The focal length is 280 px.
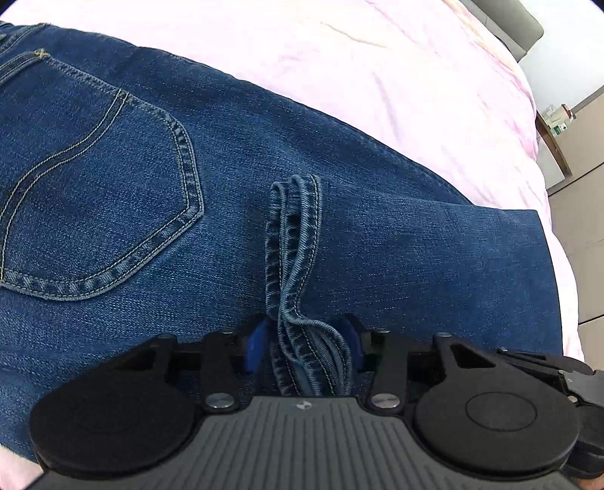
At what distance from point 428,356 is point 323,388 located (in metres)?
0.056

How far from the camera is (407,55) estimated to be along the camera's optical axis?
1.237 ft

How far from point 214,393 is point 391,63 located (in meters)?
0.445

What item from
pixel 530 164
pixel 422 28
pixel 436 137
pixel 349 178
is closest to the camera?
pixel 349 178

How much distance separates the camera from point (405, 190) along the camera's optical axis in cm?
21.7

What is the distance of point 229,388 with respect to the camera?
0.217ft

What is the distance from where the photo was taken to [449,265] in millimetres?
187

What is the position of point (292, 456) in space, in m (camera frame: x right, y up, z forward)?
(-0.002, -0.040, 0.045)

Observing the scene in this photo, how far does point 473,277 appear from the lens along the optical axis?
0.197 m

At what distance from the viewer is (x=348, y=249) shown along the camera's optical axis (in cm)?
15.1

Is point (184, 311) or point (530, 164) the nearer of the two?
point (184, 311)

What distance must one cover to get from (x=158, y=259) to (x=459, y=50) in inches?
34.04

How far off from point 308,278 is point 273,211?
4.3cm

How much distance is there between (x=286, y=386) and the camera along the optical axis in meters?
0.124

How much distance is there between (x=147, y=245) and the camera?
0.398 ft

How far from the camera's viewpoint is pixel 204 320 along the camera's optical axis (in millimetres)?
127

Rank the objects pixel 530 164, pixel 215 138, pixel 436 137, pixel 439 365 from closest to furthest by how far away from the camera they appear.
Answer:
pixel 439 365, pixel 215 138, pixel 436 137, pixel 530 164

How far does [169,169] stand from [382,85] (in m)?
0.286

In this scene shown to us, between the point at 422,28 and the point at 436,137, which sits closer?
the point at 436,137

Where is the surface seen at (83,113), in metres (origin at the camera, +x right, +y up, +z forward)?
(-0.124, 0.079, 0.107)

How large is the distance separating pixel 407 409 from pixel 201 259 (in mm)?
113

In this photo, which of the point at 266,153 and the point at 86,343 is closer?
the point at 86,343

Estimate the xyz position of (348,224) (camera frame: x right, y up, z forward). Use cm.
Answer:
(2.5, 1.6, 15.2)
